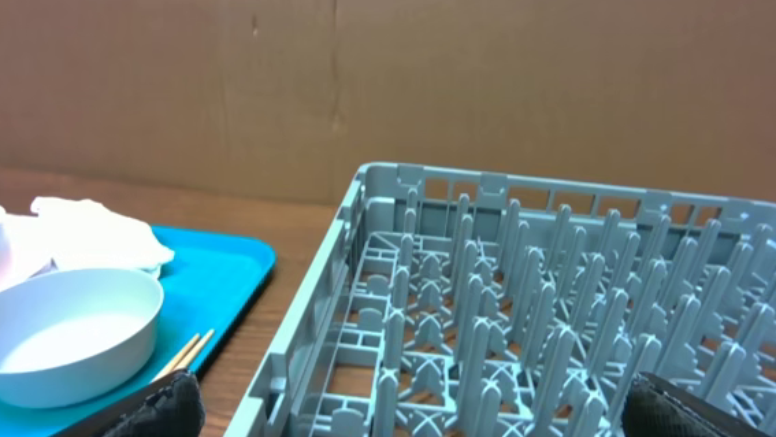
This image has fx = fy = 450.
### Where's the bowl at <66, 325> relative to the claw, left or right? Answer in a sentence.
Relative to the gripper, the bowl at <66, 325> is on the left.

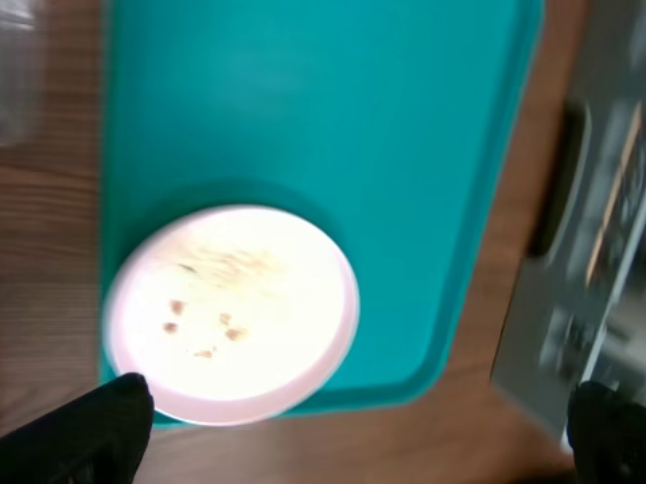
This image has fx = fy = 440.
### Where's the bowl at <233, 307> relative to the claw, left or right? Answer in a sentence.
Relative to the gripper, the bowl at <233, 307> is on the left.

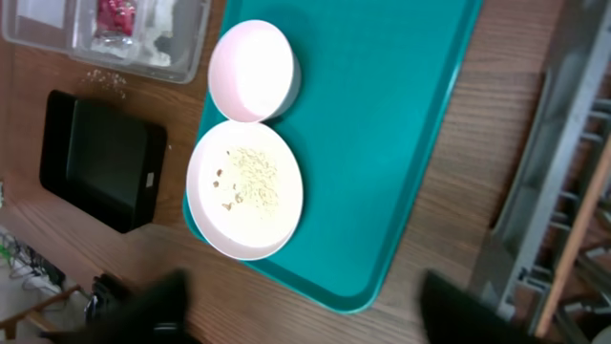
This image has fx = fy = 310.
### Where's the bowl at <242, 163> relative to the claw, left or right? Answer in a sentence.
Relative to the gripper, the bowl at <242, 163> is on the left.

